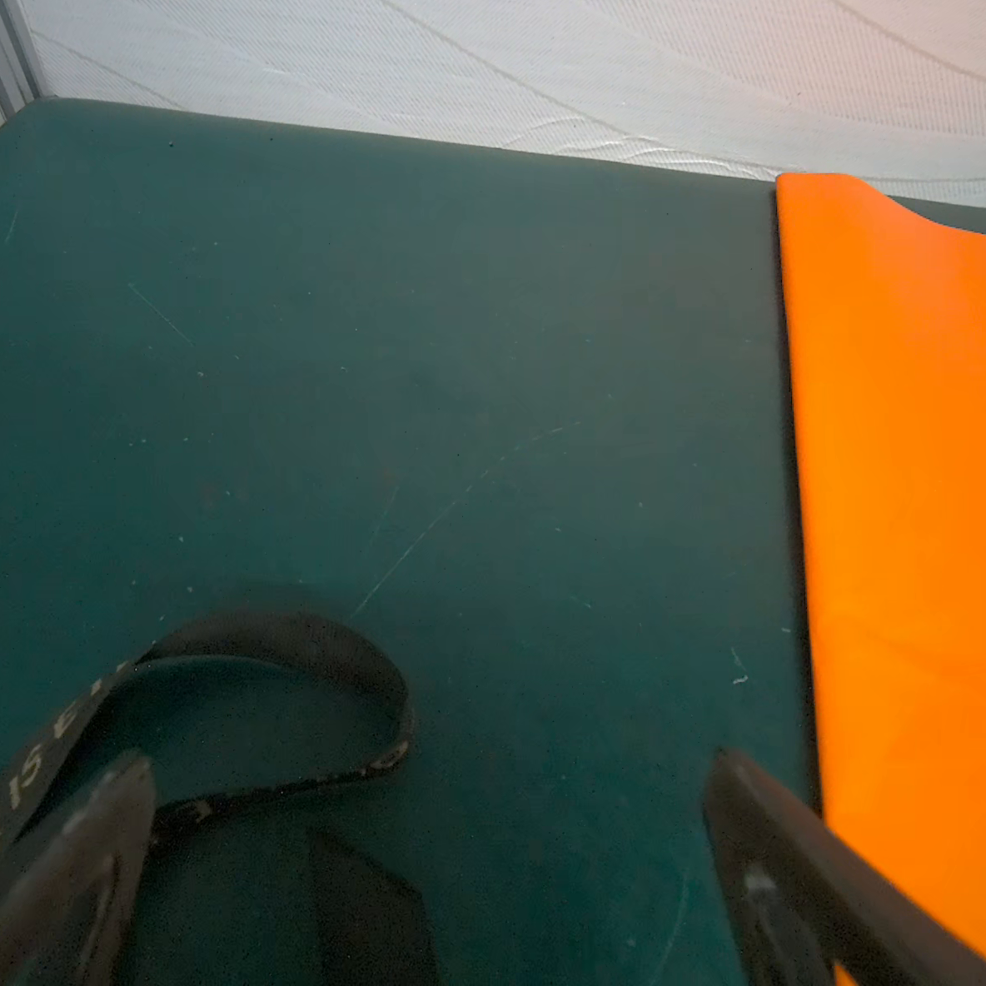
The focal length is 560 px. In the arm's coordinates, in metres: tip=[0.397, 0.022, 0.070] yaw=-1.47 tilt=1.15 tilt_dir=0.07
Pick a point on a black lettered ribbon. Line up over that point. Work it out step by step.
Black lettered ribbon: pixel (276, 645)
Where the gripper would land: (405, 846)
Gap right in the image ≈ -0.038 m
Gap up in the image ≈ 0.047 m
Image right, in the arm's axes = (cos(yaw), sin(yaw)) = (cos(-1.47), sin(-1.47)) = (0.101, -0.995)
Image up, in the arm's axes = (-sin(yaw), cos(yaw)) = (0.995, 0.101)
Move = gap right × image right + gap up × image up = -0.038 × (0.101, -0.995) + 0.047 × (0.995, 0.101) = (0.043, 0.043) m
Target = tip + move = (0.397, 0.022) + (0.043, 0.043) = (0.440, 0.065) m
Distance to move = √(0.043² + 0.043²) = 0.061 m
Already lined up (within 0.02 m)? 0.061 ≥ 0.02, so no
